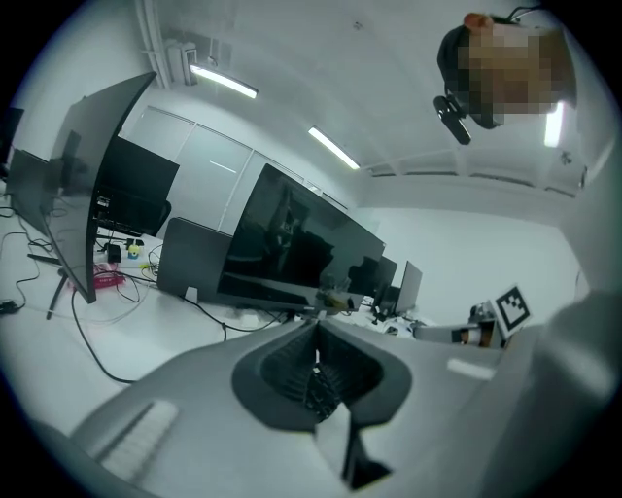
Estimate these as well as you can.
Measured from the camera, the closer of the spot at pixel (216, 264) and the spot at pixel (244, 271) is the spot at pixel (244, 271).
Of the spot at pixel (231, 249) and the spot at pixel (234, 191), the one nearer the lens is the spot at pixel (231, 249).
The distance from the spot at pixel (408, 149) to the spot at pixel (244, 271) is 3.52 m.
The spot at pixel (408, 149) appears at a camera distance of 2.30 m.
